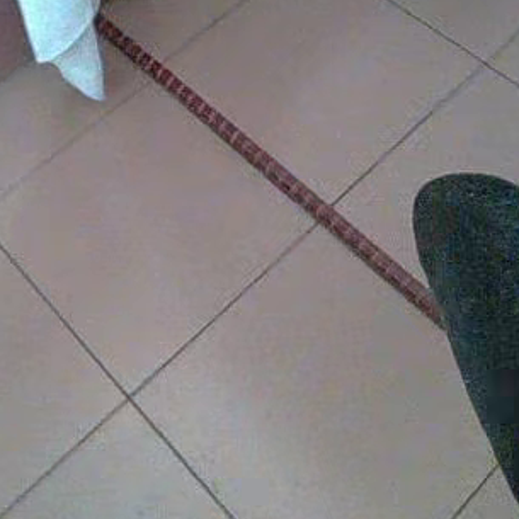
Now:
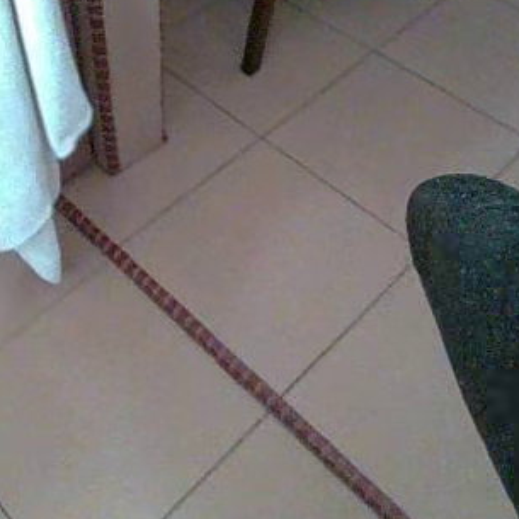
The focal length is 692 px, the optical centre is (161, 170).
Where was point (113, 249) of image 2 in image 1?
[155, 67]
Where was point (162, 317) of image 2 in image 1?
[207, 133]
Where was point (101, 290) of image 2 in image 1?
[144, 108]
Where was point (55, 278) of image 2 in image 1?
[97, 94]
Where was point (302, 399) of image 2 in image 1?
[352, 209]
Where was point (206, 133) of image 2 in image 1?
out of view
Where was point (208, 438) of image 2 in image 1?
[256, 246]
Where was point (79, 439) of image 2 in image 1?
[127, 249]
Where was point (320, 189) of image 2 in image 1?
[375, 2]
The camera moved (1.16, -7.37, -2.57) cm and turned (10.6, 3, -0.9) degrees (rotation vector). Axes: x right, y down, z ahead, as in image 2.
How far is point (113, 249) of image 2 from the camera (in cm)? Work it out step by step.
In image 1: (155, 67)
Lens distortion: small
Corrected for the turn = (155, 67) rotated by (-10.6, -3, 0.9) degrees = (119, 195)
Parallax in y = 195 − 249 = -54 px
Pixels from centre = 195 − 170 = 25 px
Depth = (focal length × move down − pixels from centre × move ahead) / parallax = (692 × (-7.37) − 25 × (-2.57)) / (-54) = (-5100.04 − (-64.25)) / (-54) = -5035.79 / (-54) = 93.3 cm
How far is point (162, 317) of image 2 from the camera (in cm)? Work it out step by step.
In image 1: (207, 133)
Lens distortion: small
Corrected for the turn = (207, 133) rotated by (-10.6, -3, 0.9) degrees = (170, 262)
Parallax in y = 262 − 317 = -55 px
Pixels from centre = 262 − 170 = 92 px
Depth = (focal length × move down − pixels from centre × move ahead) / parallax = (692 × (-7.37) − 92 × (-2.57)) / (-55) = (-5100.04 − (-236.44)) / (-55) = -4863.6 / (-55) = 88.4 cm
